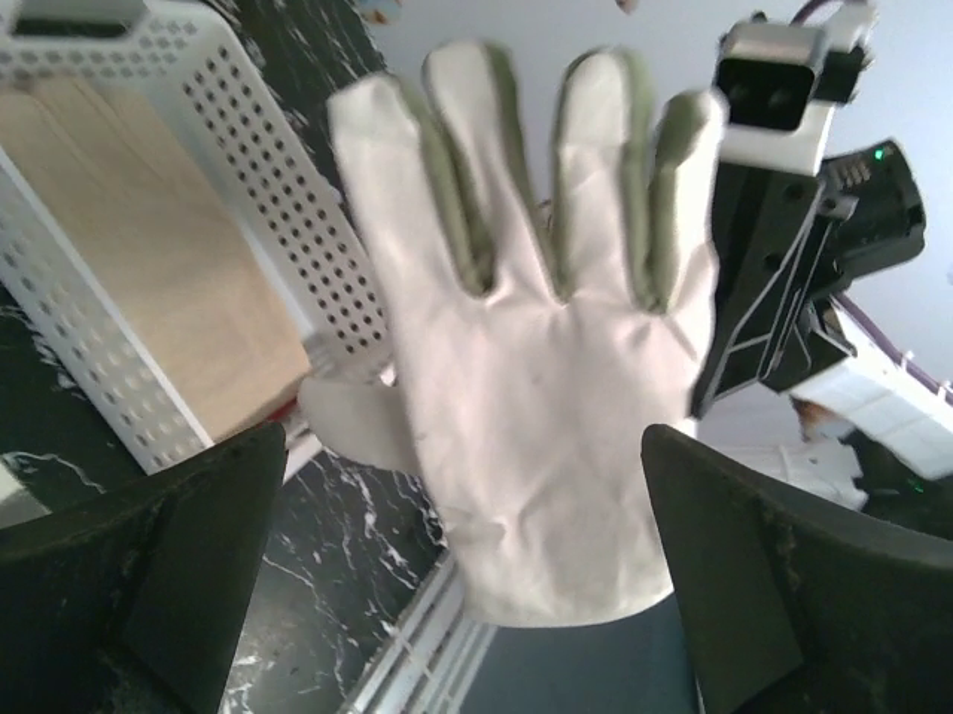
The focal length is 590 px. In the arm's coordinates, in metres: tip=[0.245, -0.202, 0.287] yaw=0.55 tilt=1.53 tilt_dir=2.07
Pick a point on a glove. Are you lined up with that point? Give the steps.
Glove: pixel (547, 342)
Where the gripper would land if lowered vertically: (29, 600)
Gap right in the picture ≈ 0.057 m
Gap up in the picture ≈ 0.068 m
Picture right, in the arm's axes = (cos(yaw), sin(yaw)) = (cos(0.55), sin(0.55)) = (0.853, 0.523)
Picture up, in the arm's axes = (-sin(yaw), cos(yaw)) = (-0.523, 0.853)
Move = gap right × picture right + gap up × picture up = 0.057 × (0.853, 0.523) + 0.068 × (-0.523, 0.853) = (0.013, 0.088) m
Target = tip + move = (0.245, -0.202) + (0.013, 0.088) = (0.258, -0.114) m
Length of the move = √(0.013² + 0.088²) = 0.089 m
Lined up (within 0.02 m)? 0.089 ≥ 0.02, so no
